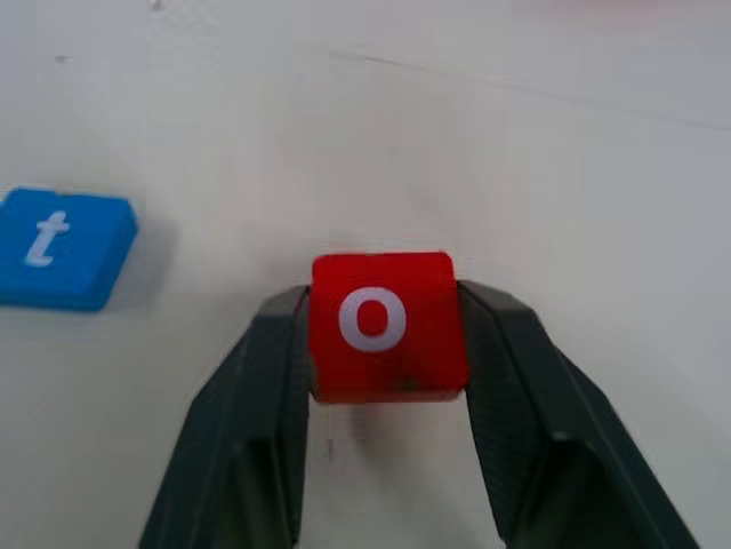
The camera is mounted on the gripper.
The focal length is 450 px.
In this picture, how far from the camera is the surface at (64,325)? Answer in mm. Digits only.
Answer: 112
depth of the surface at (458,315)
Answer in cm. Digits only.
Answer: 9.4
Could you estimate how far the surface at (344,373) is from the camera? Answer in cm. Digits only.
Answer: 8.9
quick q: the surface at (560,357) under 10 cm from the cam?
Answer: Yes.
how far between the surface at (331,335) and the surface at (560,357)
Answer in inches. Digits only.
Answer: 1.7
